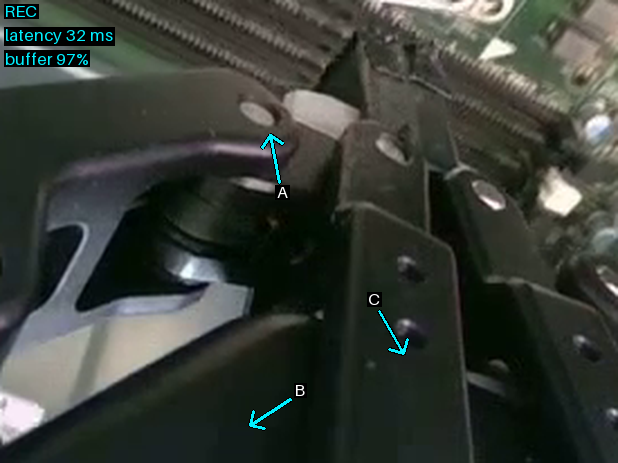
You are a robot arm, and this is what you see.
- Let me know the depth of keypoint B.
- 7.5 centimetres from the camera.
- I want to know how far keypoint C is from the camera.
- About 8.1 centimetres.
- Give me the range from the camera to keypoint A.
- Approximately 10.7 centimetres.
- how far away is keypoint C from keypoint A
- Roughly 3.7 centimetres.
